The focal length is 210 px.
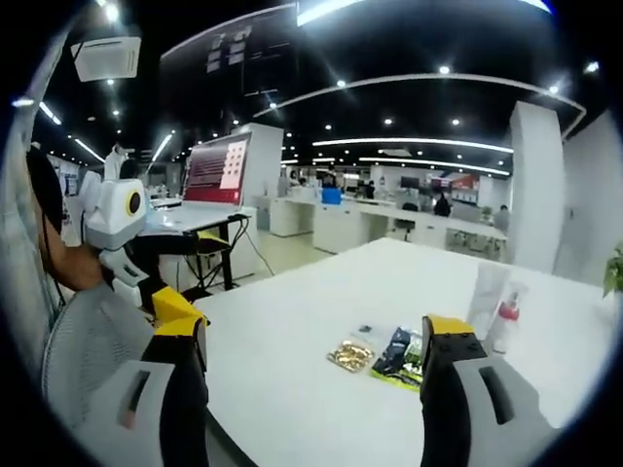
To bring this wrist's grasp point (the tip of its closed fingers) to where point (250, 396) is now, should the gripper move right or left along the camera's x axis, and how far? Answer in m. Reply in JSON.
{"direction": "left", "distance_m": 0.096}

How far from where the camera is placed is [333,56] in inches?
81.94

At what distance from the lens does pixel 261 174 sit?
4.669m

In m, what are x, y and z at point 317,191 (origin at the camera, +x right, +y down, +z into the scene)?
(0.077, -0.706, 3.694)

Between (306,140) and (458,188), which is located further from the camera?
(306,140)

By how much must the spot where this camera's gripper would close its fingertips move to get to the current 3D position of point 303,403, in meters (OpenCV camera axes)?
(-0.025, 0.174, 0.073)

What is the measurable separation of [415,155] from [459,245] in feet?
9.572

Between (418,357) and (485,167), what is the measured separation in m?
6.153

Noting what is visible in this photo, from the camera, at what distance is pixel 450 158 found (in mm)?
4523

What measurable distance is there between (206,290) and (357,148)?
4964mm

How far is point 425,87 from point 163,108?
5020mm

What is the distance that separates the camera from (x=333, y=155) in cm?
534.2

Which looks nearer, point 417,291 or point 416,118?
point 417,291

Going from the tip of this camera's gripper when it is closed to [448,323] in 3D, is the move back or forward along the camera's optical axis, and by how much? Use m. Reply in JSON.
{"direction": "back", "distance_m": 0.041}

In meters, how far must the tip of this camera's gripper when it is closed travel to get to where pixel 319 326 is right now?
0.287

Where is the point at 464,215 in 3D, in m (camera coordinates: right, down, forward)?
(3.085, -0.297, 3.371)

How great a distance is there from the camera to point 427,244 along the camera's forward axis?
2.115m

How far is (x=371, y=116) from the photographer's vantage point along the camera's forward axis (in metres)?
3.957

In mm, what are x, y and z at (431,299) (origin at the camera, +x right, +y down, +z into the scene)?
(326, 191, 479)

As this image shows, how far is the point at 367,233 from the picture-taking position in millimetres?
3014

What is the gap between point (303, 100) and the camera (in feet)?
11.925

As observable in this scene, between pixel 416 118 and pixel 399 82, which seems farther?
pixel 416 118

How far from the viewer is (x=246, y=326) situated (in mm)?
356

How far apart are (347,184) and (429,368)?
552.3 cm

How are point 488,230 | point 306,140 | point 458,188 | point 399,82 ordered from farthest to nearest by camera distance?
point 306,140 > point 458,188 > point 399,82 > point 488,230

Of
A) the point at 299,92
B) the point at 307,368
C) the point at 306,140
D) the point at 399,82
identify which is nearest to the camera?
the point at 307,368

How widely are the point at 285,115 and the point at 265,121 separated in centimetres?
60.1
